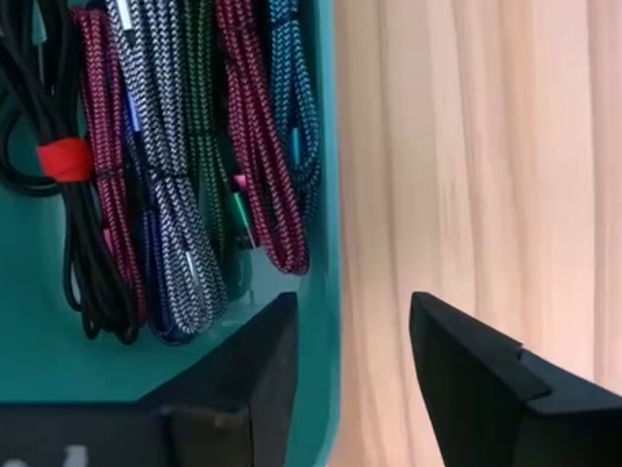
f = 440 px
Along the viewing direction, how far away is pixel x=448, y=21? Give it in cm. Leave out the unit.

20.3

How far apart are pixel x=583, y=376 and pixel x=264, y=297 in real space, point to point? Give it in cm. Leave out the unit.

16.3

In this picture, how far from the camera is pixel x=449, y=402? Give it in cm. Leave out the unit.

8.2

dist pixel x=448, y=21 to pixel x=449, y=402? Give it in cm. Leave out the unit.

18.1

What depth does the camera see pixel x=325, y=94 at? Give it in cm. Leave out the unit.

18.3

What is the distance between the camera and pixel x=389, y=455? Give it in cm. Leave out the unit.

23.5

